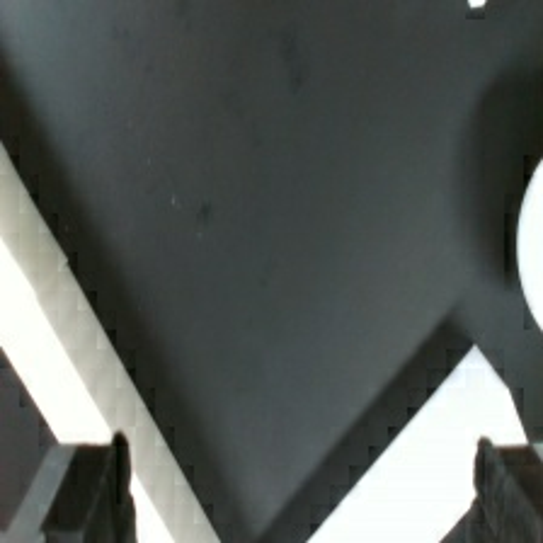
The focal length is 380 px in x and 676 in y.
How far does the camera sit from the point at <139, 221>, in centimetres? The camera is 19.0 cm from the point at <139, 221>.
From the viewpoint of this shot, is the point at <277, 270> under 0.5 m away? Yep.
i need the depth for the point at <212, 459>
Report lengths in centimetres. Its depth is about 21.3 cm.
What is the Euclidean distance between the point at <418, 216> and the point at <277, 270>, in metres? About 0.073 m, straight-line.
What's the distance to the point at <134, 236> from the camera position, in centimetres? It's 19.1 cm away.
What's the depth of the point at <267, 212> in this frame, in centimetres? 19.2 cm or so.
